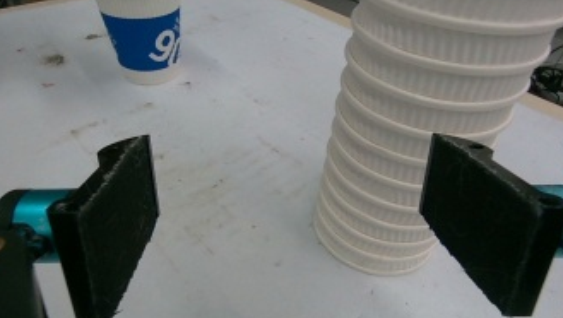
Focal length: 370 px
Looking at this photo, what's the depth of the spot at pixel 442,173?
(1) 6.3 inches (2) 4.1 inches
2
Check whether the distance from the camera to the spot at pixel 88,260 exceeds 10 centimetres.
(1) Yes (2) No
2
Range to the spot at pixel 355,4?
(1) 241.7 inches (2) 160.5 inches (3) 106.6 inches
3
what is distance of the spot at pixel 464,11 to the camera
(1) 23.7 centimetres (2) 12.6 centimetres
2
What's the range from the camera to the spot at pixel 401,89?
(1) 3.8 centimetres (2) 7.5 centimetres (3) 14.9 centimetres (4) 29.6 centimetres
3
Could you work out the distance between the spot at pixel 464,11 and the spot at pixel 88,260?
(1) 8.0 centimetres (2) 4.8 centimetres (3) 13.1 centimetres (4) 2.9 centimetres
3
